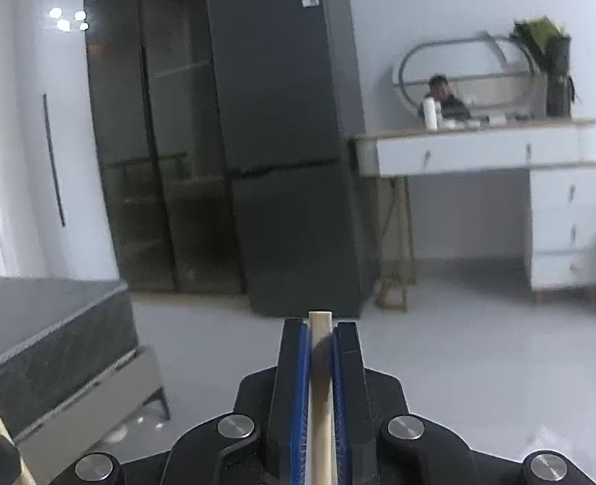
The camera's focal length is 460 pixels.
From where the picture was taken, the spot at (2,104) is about 225.2 centimeters away.
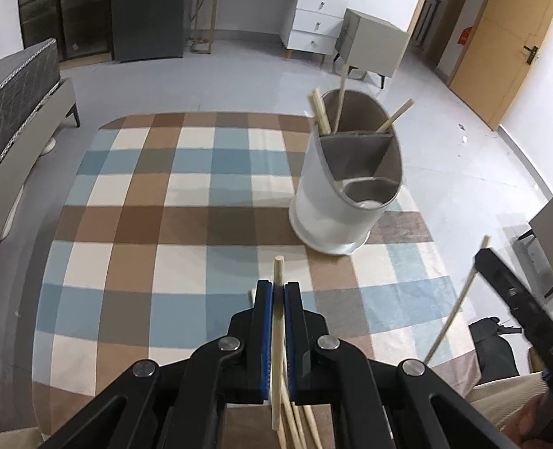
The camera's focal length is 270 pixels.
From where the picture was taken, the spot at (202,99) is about 116.3 centimeters away.
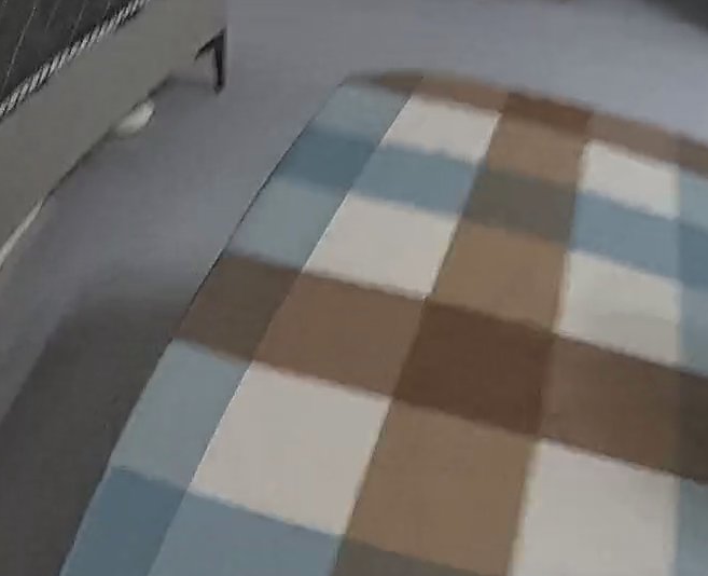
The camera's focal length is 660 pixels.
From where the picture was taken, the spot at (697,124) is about 121.7 centimeters away.
